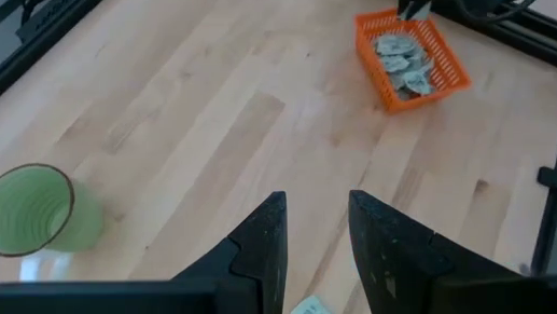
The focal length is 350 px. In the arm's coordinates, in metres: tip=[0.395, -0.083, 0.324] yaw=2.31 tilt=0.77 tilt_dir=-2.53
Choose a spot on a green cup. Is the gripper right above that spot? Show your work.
Green cup: pixel (39, 213)
Where the gripper would land: (260, 270)
Offset right in the picture ~ -0.250 m
Offset up in the picture ~ 0.058 m
Picture right, in the arm's axes = (cos(yaw), sin(yaw)) = (cos(2.31), sin(2.31)) = (-0.674, 0.739)
Picture up, in the arm's axes = (-sin(yaw), cos(yaw)) = (-0.739, -0.674)
Move = offset right * picture right + offset up * picture up = -0.250 * (-0.674, 0.739) + 0.058 * (-0.739, -0.674) = (0.126, -0.224) m
Target = tip + move = (0.395, -0.083) + (0.126, -0.224) = (0.521, -0.307) m
Distance to move = sqrt(0.126**2 + (-0.224)**2) = 0.257 m
Lined up (within 0.02 m)? 0.257 >= 0.02, so no
